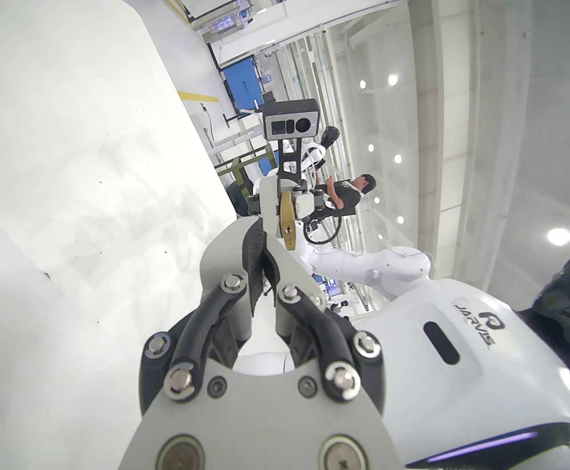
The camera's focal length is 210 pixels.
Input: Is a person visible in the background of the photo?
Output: Yes, a person with dark hair is visible in the background.
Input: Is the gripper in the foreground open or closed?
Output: The gripper appears to be closed, with its fingers brought together.
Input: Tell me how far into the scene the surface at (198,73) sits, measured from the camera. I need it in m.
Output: 3.44 m
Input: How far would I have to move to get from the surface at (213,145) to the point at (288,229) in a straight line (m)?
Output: 3.17 m
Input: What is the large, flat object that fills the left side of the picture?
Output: It is a white surface that resembles a tabletop.
